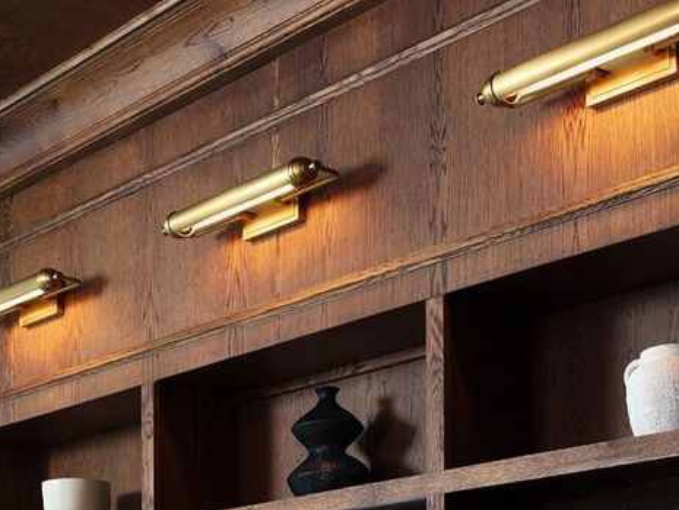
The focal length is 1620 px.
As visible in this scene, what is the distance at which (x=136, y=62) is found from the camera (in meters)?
3.37

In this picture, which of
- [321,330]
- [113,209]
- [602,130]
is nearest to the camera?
[602,130]

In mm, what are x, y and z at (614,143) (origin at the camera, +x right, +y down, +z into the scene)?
(399, -161, 2337)

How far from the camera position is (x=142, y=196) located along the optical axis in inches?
135

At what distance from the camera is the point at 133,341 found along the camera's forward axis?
11.0ft

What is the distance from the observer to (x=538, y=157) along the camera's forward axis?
2.46 metres

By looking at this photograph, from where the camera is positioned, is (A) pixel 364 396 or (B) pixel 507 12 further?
(A) pixel 364 396

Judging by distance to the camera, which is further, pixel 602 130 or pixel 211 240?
pixel 211 240

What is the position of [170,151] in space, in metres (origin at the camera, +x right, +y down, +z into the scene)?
(-0.35, -0.21, 3.35)

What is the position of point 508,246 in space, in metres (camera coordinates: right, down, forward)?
(0.26, -0.01, 2.47)

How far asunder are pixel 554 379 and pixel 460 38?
58 centimetres

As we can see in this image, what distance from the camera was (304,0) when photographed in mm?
2929

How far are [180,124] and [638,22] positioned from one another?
1.37m

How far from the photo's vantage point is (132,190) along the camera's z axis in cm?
345

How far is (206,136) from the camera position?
3.25 meters

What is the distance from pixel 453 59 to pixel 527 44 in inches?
6.9

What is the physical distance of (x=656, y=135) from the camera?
2276 millimetres

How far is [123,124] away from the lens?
344 centimetres

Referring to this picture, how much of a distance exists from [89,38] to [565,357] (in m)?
1.32

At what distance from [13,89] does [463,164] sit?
145 centimetres

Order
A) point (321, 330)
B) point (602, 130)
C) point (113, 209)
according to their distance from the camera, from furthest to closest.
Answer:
point (113, 209)
point (321, 330)
point (602, 130)

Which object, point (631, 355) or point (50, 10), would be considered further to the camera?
point (50, 10)

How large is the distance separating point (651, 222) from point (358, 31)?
33.2 inches
